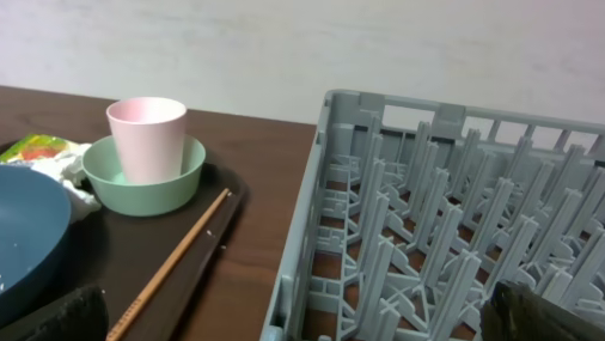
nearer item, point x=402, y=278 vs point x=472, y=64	point x=402, y=278
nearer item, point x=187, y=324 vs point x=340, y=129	point x=187, y=324
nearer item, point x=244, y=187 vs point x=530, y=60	point x=244, y=187
